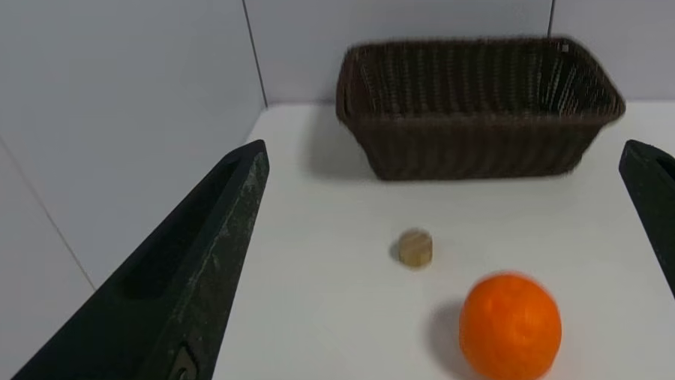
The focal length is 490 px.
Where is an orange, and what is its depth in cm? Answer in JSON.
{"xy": [509, 329], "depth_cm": 32.1}
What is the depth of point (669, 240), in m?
0.100
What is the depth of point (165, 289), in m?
0.077
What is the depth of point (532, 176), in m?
0.546
